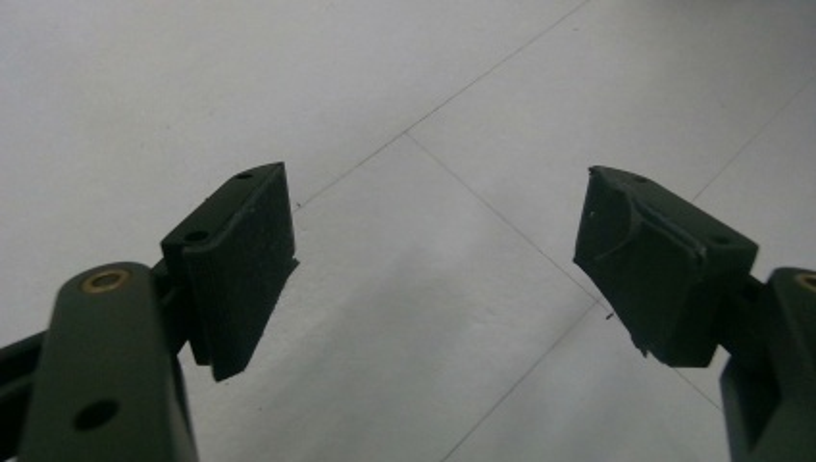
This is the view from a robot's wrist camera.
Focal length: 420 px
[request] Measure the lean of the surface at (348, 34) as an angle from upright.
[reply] 90°.
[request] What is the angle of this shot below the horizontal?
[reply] 64°.
